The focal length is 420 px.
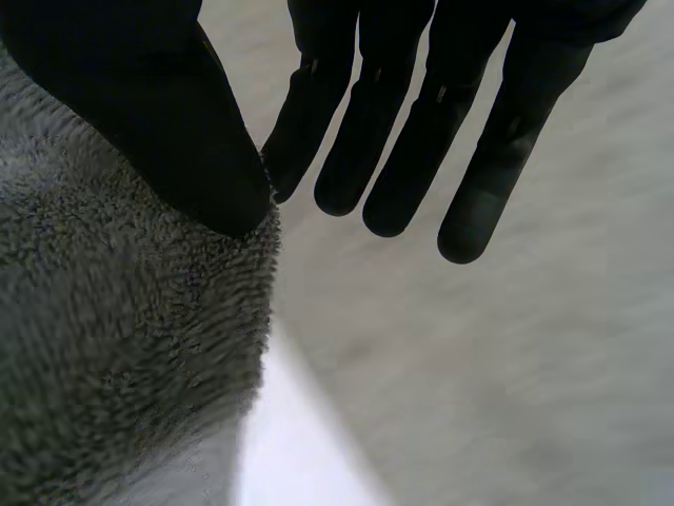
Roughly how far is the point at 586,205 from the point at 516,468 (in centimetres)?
27.1

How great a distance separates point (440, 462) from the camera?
42.1 cm

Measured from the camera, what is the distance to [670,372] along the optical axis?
384mm

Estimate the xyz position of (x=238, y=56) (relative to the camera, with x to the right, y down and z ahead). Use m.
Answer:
(-0.124, -0.253, 0.541)

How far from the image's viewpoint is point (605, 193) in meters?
0.415

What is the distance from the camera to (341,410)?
45.2 centimetres

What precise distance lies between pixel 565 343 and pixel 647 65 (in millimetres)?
294

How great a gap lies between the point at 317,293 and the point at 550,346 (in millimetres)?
247

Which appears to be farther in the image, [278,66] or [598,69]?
[278,66]

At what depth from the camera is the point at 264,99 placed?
0.523m

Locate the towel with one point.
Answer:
(117, 349)

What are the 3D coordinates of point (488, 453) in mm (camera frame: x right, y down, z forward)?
(155, 204, 411)

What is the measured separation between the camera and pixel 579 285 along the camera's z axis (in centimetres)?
41.0

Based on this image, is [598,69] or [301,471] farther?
[598,69]

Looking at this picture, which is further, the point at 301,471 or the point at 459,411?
the point at 459,411

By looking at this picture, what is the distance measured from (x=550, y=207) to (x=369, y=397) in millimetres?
276

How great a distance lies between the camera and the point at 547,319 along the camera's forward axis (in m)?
0.413

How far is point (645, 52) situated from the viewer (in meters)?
0.420
